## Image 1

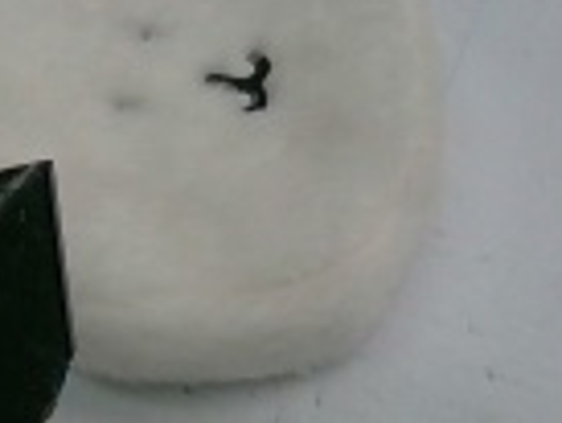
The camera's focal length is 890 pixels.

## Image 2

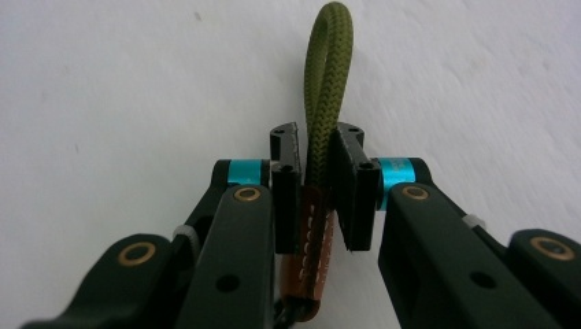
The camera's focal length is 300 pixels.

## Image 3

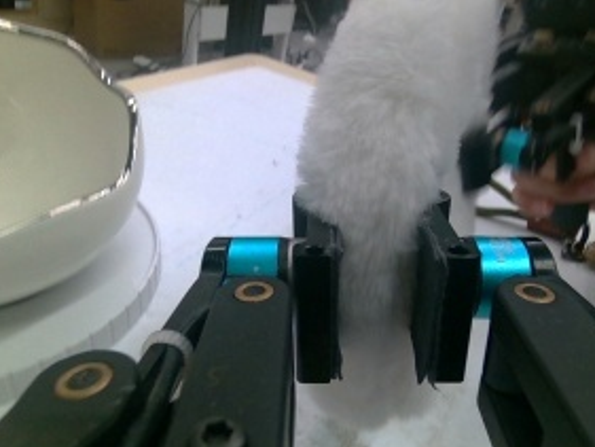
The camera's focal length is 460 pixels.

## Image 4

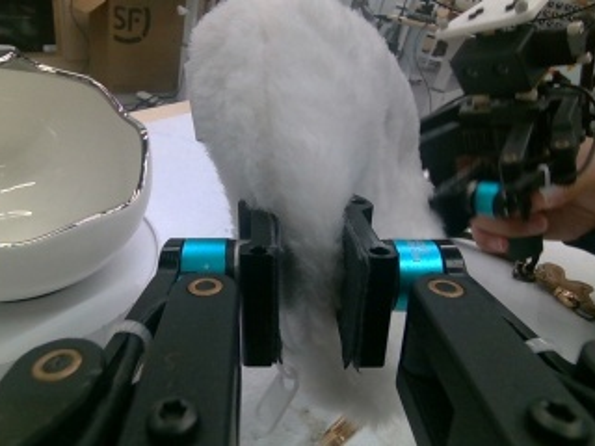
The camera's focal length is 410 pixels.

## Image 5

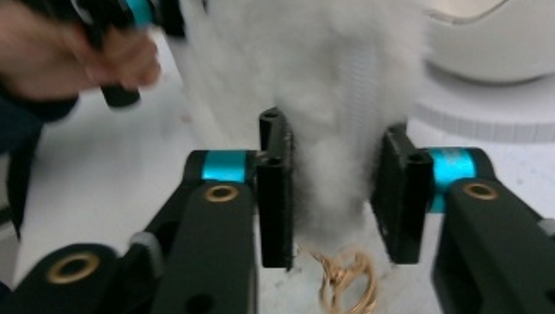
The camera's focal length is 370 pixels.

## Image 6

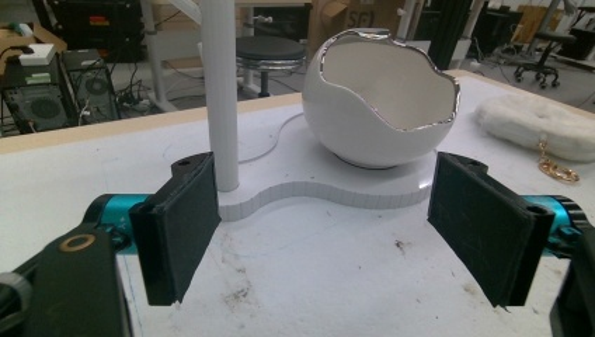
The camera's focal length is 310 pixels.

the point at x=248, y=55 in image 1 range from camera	9 inches
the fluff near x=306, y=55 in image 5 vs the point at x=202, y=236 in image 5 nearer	the point at x=202, y=236 in image 5
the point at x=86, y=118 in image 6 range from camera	54 inches
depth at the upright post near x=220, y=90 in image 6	8 inches
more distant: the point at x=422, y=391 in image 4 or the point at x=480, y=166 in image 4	the point at x=480, y=166 in image 4
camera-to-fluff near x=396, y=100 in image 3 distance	4 inches
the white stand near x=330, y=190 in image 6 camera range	10 inches
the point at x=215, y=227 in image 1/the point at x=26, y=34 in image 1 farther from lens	the point at x=26, y=34 in image 1
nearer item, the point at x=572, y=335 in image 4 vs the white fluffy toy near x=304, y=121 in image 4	the white fluffy toy near x=304, y=121 in image 4
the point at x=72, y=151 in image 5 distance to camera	14 inches
